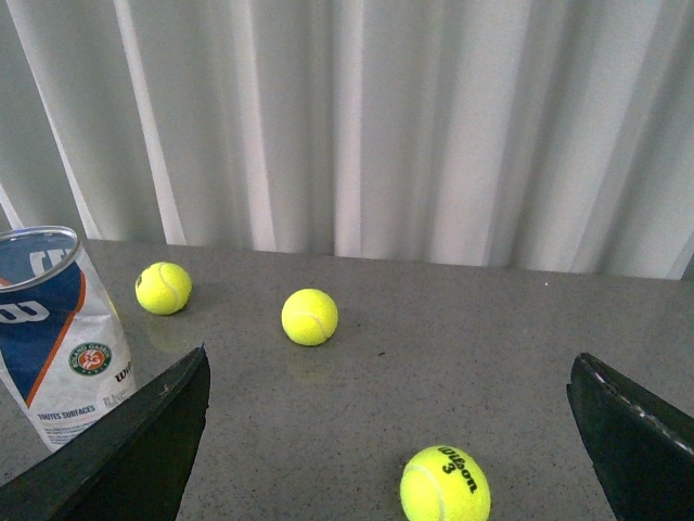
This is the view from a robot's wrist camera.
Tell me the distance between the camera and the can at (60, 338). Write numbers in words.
Two hundred ninety-four millimetres.
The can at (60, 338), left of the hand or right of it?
Left.
